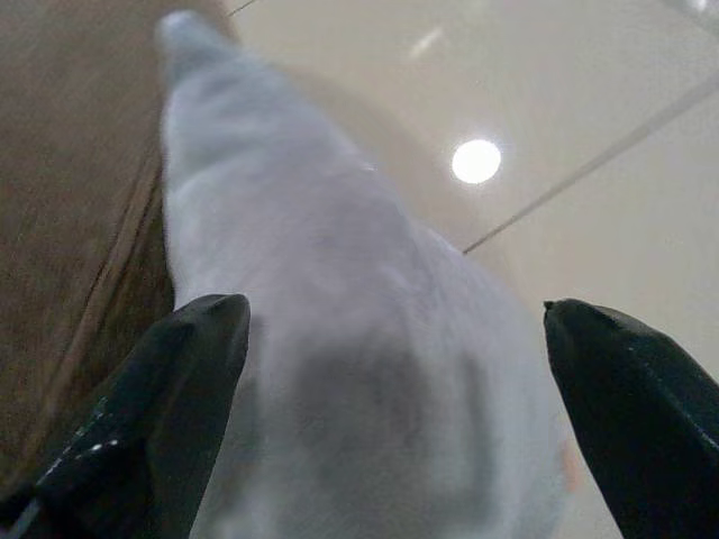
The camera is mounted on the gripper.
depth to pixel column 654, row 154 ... 502 mm
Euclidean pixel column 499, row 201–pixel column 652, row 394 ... 466 mm
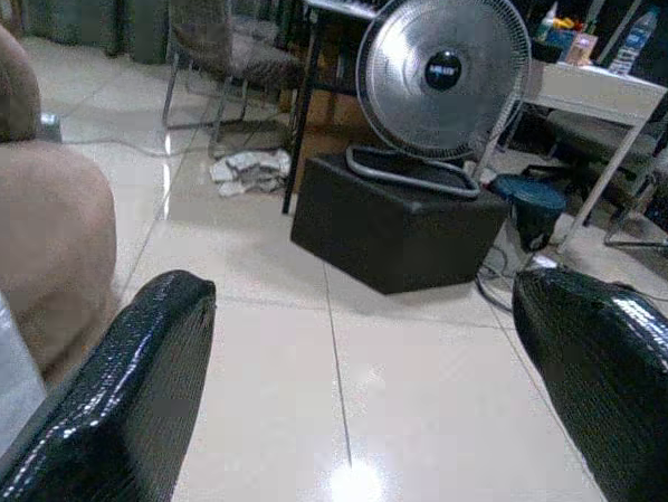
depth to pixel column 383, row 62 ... 1184 mm
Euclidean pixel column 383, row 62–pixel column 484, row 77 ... 270 mm
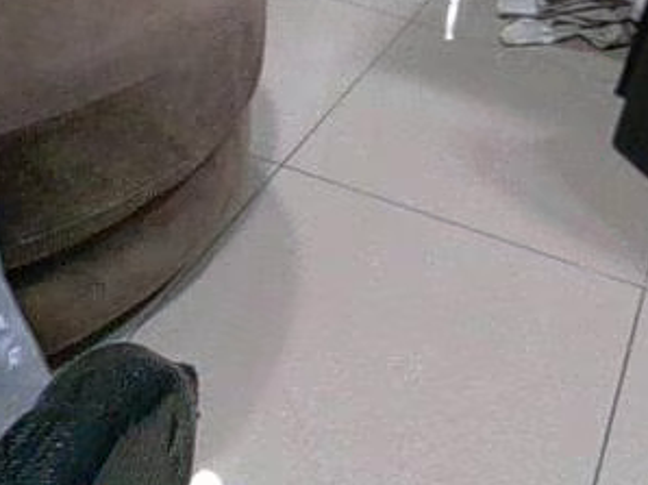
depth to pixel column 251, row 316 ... 1046 mm
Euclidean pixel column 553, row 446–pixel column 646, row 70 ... 649 mm
